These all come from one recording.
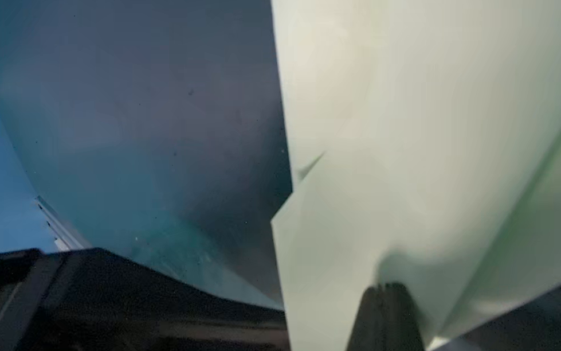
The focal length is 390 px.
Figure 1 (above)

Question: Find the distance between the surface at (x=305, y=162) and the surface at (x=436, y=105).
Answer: Approx. 4.8 centimetres

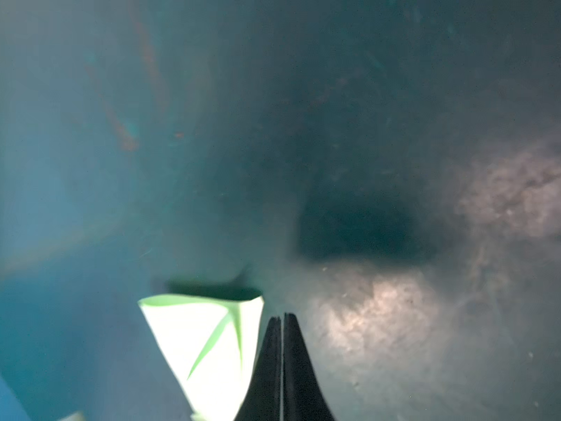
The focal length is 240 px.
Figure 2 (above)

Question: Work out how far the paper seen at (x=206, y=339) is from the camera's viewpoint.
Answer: Approx. 16.4 centimetres

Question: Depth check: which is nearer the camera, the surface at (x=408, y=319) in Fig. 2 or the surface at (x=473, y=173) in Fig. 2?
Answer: The surface at (x=473, y=173) in Fig. 2

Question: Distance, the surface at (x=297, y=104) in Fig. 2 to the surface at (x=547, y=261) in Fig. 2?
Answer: Approx. 9.5 centimetres

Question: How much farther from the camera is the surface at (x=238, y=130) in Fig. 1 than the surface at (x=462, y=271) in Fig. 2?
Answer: 4.2 centimetres

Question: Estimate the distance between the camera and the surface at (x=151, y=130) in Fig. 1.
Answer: Approx. 18.9 centimetres

